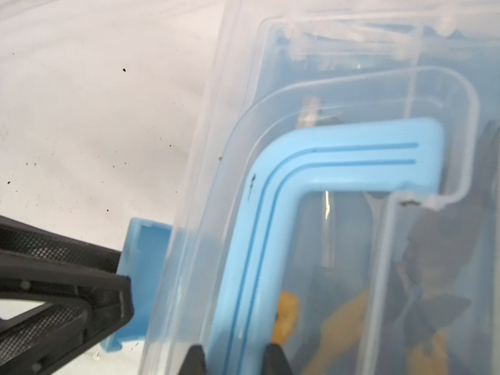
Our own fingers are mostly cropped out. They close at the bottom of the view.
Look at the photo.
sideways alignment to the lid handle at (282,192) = right by 1.7 centimeters
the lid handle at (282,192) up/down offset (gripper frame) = up by 3.8 centimeters
